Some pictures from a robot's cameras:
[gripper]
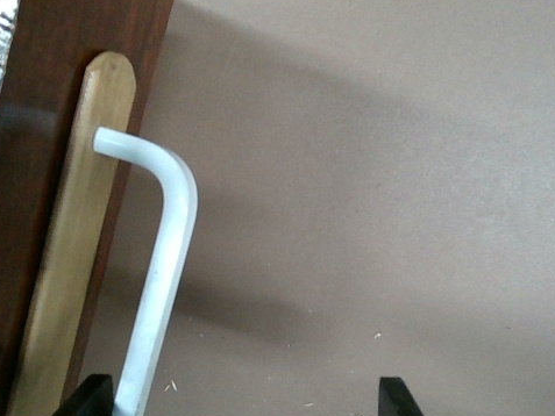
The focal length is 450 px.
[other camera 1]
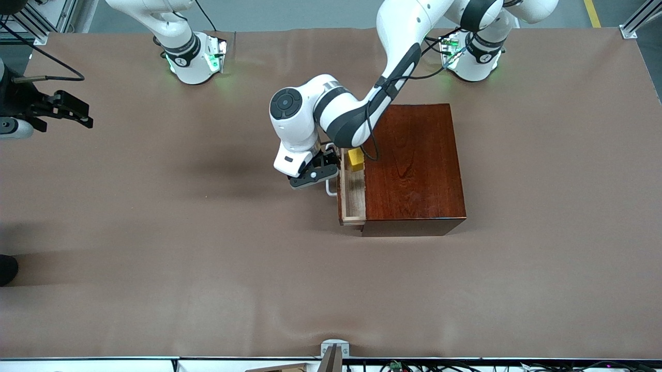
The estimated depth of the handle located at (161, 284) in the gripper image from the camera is 5.0 inches.
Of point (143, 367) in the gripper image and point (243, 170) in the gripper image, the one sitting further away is point (243, 170) in the gripper image.
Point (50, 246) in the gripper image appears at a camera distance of 5.2 inches.
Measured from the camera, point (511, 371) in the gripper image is 10.2 inches away.
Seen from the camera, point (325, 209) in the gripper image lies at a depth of 10.5 inches.
